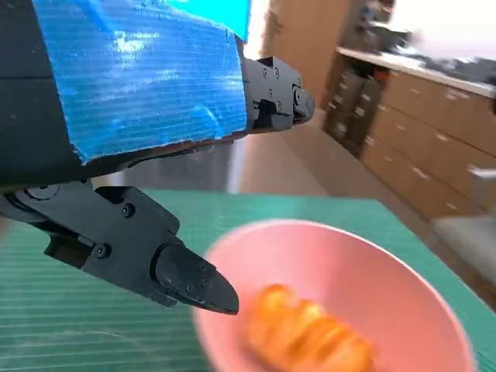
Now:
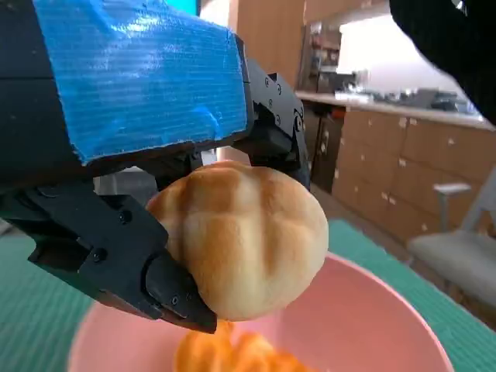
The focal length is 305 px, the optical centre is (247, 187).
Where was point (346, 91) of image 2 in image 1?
[395, 51]
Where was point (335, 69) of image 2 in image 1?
[386, 25]
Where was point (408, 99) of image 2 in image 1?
[463, 69]
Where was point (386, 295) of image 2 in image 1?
[422, 288]
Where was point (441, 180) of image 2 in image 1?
[480, 161]
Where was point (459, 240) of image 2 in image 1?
[486, 226]
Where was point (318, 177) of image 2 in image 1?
[350, 142]
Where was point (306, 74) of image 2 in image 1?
[353, 26]
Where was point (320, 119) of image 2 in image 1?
[360, 80]
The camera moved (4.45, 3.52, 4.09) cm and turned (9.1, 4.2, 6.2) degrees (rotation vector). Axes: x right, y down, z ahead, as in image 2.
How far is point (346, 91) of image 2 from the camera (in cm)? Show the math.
In image 1: (395, 51)
Lens distortion: small
Without the rotation = (395, 51) rotated by (-9.1, -4.2, -6.2) degrees = (349, 96)
Disparity in y = 96 - 91 = 5 px, too small to triangulate
Depth by eye ≈ 299.7 cm
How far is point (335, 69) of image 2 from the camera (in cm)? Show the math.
In image 1: (386, 25)
Lens distortion: small
Without the rotation = (386, 25) rotated by (-9.1, -4.2, -6.2) degrees = (338, 75)
Disparity in y = 75 - 69 = 6 px, too small to triangulate
Depth by eye ≈ 326.6 cm
